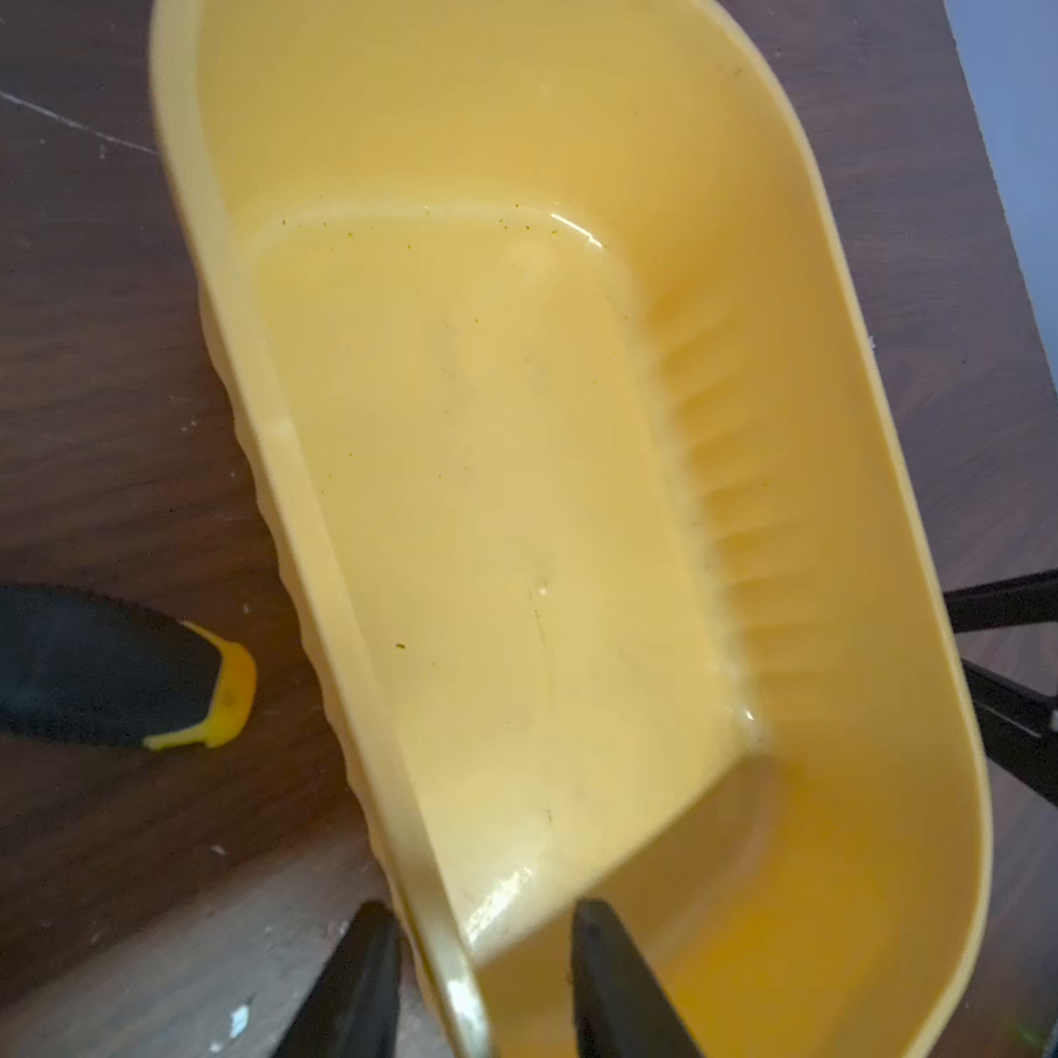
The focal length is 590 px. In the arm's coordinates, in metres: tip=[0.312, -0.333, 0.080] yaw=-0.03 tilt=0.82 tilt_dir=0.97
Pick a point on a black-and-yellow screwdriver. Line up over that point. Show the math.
Black-and-yellow screwdriver: at (56, 663)
Spot straight below the gripper: (360, 837)
Gap right in the image: about -0.062 m
Gap up in the image: about 0.036 m
Image right, in the arm's axes = (cos(yaw), sin(yaw)) = (cos(-0.03), sin(-0.03)) = (1.000, -0.030)
Image up, in the arm's axes = (-sin(yaw), cos(yaw)) = (0.030, 1.000)
Move = gap right * image right + gap up * image up = -0.062 * (1.000, -0.030) + 0.036 * (0.030, 1.000) = (-0.061, 0.038) m
Goal = tip + move = (0.312, -0.333) + (-0.061, 0.038) = (0.251, -0.295) m
Distance to move = sqrt((-0.061)^2 + 0.038^2) = 0.072 m
Lined up already (within 0.02 m)? 0.072 >= 0.02, so no
